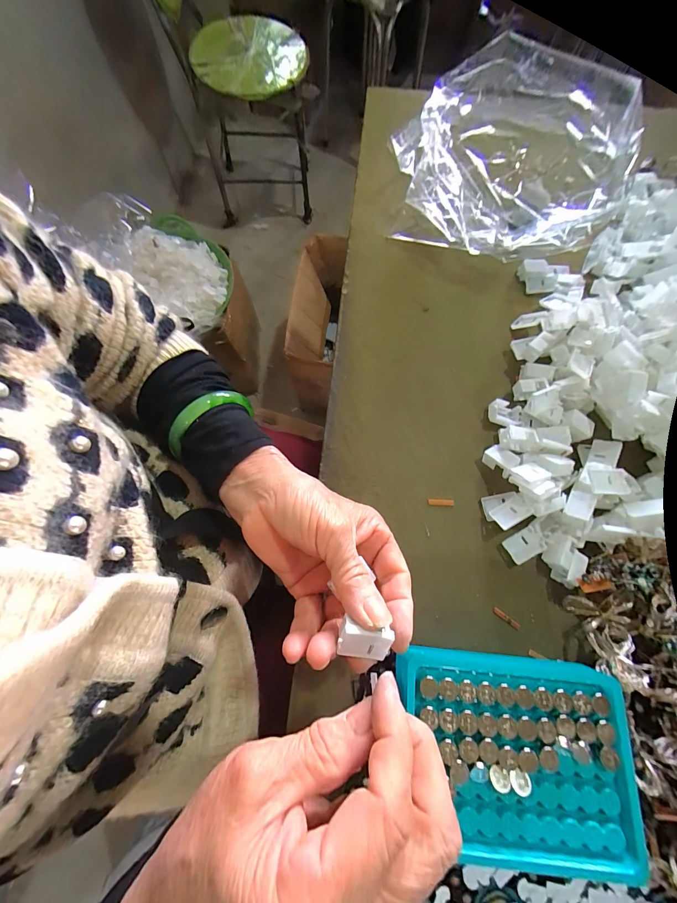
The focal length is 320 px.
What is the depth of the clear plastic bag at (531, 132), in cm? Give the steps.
Opposite edges: (389, 143), (641, 143)
Real span ≈ 26.5 cm
Apparent span = 641 - 389 = 252 px
Distance from the camera = focal length * real span / apparent span = 320 * 26.5 / 252 = 33.7 cm
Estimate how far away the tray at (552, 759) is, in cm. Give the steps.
Opposite edges: (405, 709), (626, 710)
Real span ≈ 13.2 cm
Apparent span = sqrt((626 - 405)^2 + (710 - 709)^2) = 221 px
Distance from the camera = focal length * real span / apparent span = 320 * 13.2 / 221 = 19.1 cm
